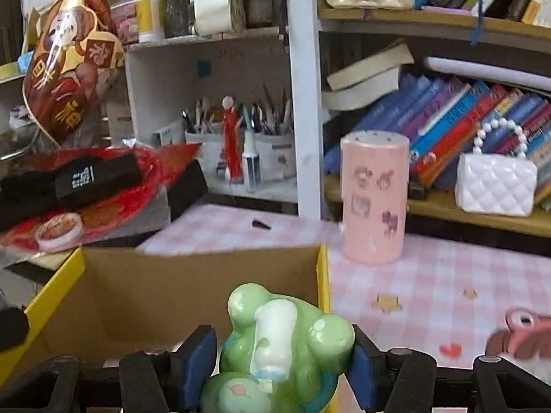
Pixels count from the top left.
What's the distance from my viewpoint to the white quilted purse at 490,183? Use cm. 53.5 cm
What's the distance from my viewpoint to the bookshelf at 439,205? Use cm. 59.2 cm
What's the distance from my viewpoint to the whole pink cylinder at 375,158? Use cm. 46.8 cm
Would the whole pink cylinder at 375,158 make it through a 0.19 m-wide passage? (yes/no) yes
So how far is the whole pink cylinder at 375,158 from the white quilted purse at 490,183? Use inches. 8.2 in
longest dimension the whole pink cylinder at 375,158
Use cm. 17.3 cm
